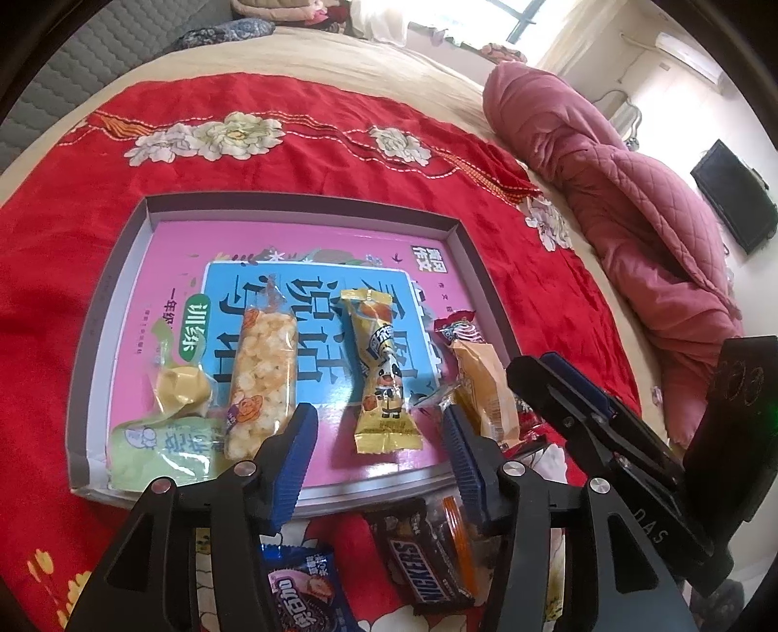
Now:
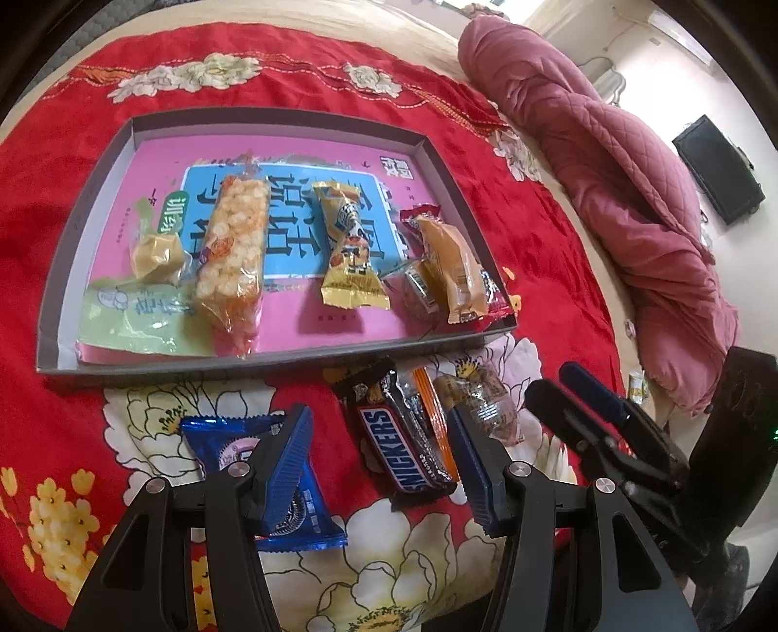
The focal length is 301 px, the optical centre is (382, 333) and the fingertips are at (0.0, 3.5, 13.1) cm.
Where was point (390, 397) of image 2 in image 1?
[419, 533]
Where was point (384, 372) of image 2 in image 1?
[415, 512]
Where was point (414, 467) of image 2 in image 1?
[436, 588]
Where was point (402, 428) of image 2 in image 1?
[429, 559]
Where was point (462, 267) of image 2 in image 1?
[497, 401]
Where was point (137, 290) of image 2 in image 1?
[165, 425]
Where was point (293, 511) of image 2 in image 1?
[326, 623]
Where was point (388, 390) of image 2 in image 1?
[417, 527]
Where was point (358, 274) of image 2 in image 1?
[392, 419]
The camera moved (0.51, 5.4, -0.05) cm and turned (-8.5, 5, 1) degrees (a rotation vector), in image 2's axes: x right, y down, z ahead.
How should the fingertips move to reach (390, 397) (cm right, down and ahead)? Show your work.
Match in image 1: (419, 533)
Lens distortion: too large to triangulate
Depth ≈ 15.3 cm
Right of the camera = (x − centre x) × depth / focal length = (390 − 382) × 15.3 / 301 = 0.4 cm
Down from the camera = (y − centre y) × depth / focal length = (397 − 333) × 15.3 / 301 = 3.3 cm
Offset = (right, down, depth) − fingertips = (0.4, 3.3, 15.3) − (0.0, 3.5, 13.1) = (0.4, -0.2, 2.2) cm
Between the fingers? no
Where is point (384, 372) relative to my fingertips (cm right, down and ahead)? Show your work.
Match in image 1: (415, 512)
Lens distortion: too large to triangulate
Depth ≈ 15.8 cm
Right of the camera = (x − centre x) × depth / focal length = (384 − 382) × 15.8 / 301 = 0.1 cm
Down from the camera = (y − centre y) × depth / focal length = (372 − 333) × 15.8 / 301 = 2.0 cm
Offset = (right, down, depth) − fingertips = (0.1, 2.0, 15.8) − (0.0, 3.5, 13.1) = (0.1, -1.5, 2.7) cm
Between the fingers? no
